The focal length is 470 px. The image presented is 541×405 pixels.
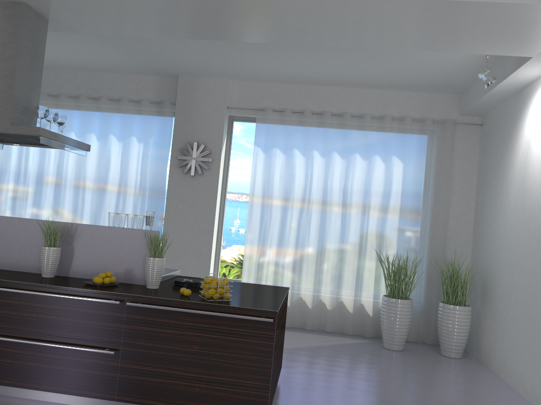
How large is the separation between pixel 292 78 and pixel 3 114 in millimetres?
3761

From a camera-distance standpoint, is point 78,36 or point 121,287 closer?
point 121,287

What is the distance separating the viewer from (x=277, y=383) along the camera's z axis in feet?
13.2

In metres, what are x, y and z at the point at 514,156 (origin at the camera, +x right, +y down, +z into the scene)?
(2.76, -0.52, 5.30)

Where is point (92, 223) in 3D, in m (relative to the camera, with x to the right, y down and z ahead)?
(-2.64, 0.31, 6.95)

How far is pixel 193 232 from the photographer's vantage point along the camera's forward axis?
22.1 feet

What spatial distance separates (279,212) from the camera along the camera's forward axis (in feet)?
21.9

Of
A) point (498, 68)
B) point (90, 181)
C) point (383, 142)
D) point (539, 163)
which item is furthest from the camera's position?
point (90, 181)

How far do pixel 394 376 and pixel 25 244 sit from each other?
12.3 feet

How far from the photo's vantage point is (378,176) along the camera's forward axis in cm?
659

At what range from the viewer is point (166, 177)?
711 centimetres

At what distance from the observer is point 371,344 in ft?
20.1

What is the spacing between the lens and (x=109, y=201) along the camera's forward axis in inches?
275

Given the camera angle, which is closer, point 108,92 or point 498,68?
point 498,68

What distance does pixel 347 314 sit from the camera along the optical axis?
6.51 metres

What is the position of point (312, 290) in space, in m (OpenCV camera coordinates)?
(0.59, 1.24, 6.56)

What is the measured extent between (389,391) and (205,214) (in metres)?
3.52

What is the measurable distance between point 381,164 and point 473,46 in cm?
255

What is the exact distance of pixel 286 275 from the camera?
6667mm

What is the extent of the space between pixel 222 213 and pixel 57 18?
3.42 metres

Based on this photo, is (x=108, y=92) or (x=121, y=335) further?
(x=108, y=92)

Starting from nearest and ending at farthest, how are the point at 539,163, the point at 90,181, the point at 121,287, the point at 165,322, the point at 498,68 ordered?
the point at 165,322 → the point at 121,287 → the point at 539,163 → the point at 498,68 → the point at 90,181

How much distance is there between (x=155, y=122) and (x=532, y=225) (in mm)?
5121
